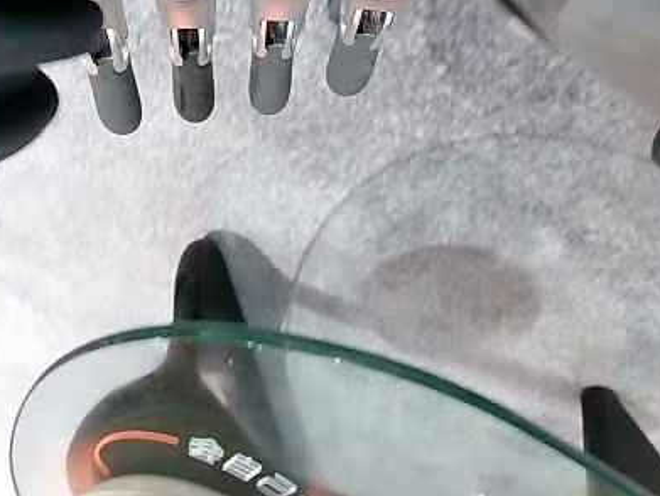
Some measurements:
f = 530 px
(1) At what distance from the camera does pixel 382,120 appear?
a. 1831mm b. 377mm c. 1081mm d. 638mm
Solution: d
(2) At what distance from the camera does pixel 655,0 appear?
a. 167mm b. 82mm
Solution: a
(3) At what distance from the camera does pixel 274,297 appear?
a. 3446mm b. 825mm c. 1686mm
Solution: b
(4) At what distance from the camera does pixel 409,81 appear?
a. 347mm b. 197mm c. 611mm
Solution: c
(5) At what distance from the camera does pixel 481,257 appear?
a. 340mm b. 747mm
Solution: b
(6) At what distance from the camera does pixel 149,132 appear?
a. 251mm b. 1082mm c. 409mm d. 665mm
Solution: d
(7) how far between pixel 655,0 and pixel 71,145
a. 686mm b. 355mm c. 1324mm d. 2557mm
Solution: a
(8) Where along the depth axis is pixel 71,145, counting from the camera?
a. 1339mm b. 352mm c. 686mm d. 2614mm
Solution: c
